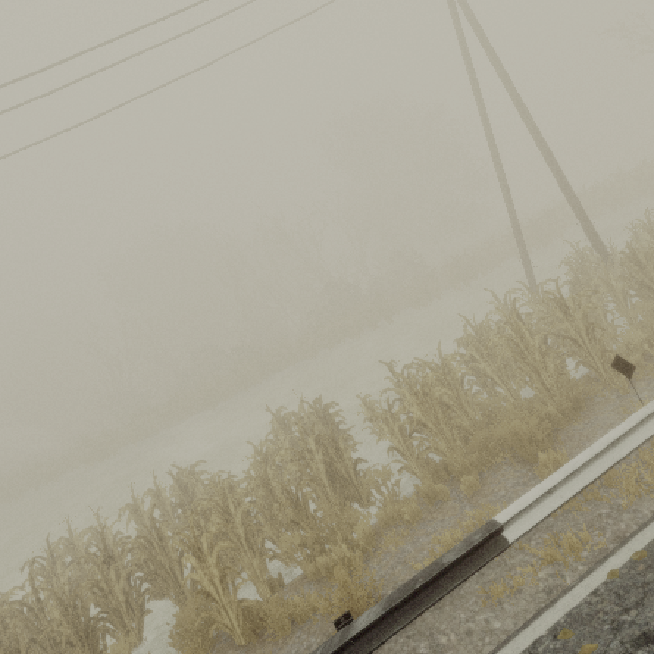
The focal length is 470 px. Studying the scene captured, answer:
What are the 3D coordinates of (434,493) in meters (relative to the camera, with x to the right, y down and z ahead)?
(1.63, 2.51, 7.70)

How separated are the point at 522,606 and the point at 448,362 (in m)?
4.28

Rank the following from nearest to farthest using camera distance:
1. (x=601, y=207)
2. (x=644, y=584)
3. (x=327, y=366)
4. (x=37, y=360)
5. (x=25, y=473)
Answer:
(x=644, y=584) < (x=327, y=366) < (x=601, y=207) < (x=25, y=473) < (x=37, y=360)

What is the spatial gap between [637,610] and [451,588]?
146cm

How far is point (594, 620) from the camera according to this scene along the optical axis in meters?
4.41

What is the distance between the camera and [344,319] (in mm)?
28712

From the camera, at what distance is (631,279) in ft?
33.5

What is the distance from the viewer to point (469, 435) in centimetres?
867

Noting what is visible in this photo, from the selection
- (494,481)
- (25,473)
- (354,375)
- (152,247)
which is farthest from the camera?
(152,247)

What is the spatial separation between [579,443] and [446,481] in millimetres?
2108

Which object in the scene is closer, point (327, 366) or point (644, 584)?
point (644, 584)

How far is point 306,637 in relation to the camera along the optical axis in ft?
20.4

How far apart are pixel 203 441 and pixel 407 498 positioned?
16.9 metres

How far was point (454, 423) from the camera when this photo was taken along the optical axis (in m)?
8.09

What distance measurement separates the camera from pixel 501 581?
551 cm

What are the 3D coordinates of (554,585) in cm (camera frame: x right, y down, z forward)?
(224, 252, 512)

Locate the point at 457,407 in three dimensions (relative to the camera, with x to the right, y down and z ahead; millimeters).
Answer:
(2265, 1363, 8594)

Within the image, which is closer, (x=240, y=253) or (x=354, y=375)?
(x=354, y=375)

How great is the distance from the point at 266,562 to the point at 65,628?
336 cm

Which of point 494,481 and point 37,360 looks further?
point 37,360

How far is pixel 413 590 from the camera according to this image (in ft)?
15.2
